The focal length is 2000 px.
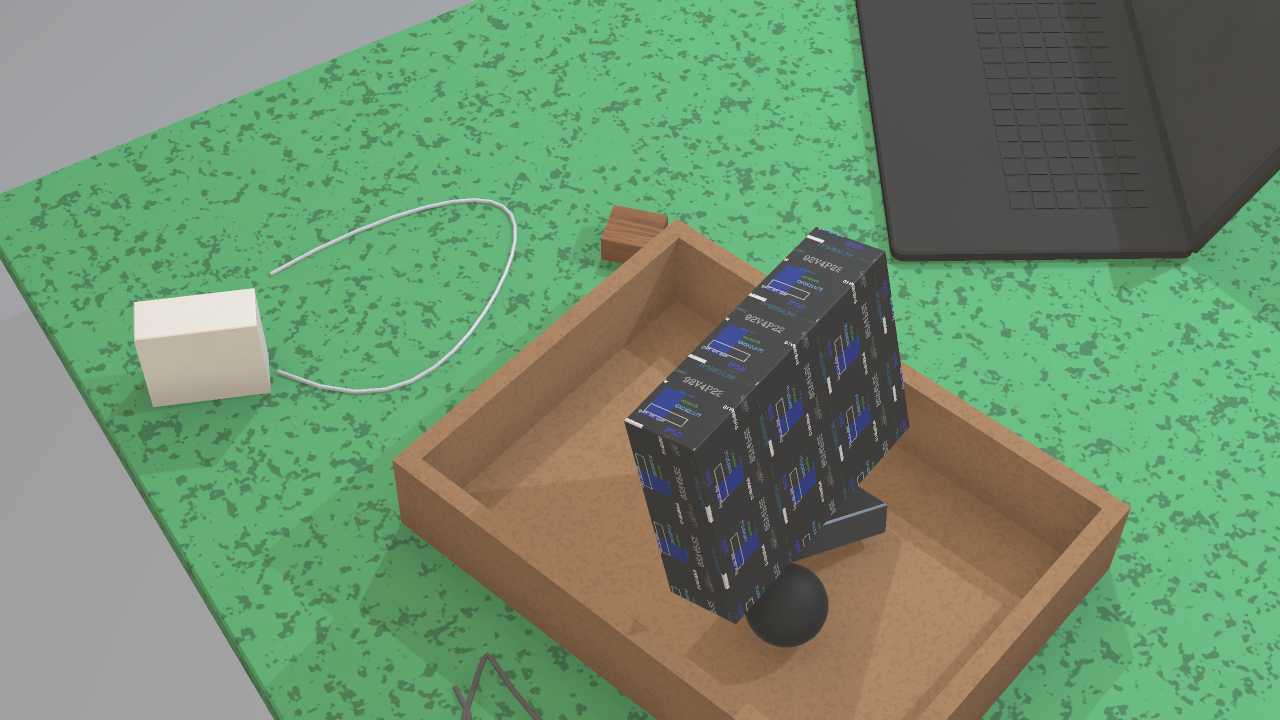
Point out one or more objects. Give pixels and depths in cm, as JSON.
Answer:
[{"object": "box", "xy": [771, 422], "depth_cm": 125.1}]

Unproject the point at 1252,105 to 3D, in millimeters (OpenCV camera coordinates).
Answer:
(474, -197, 1549)

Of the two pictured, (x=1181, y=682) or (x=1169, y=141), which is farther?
(x=1169, y=141)

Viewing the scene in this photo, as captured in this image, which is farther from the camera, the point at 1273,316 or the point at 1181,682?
the point at 1273,316

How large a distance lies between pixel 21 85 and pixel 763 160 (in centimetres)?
151.2

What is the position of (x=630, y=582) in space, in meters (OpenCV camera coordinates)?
(-0.007, 0.154, 1.389)

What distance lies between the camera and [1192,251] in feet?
5.185

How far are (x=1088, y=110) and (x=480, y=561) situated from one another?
2.204 ft

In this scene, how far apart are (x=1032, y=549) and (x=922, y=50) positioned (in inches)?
20.00

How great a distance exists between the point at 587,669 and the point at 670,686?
90 mm

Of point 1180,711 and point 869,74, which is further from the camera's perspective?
point 869,74

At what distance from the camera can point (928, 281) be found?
5.154 ft

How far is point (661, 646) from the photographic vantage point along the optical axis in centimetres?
127.4

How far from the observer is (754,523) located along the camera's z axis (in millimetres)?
1276

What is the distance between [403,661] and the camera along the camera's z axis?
135.1cm

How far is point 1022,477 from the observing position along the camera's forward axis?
1385 mm

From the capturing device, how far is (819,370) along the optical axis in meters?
1.276

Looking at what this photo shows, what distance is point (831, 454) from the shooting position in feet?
4.349
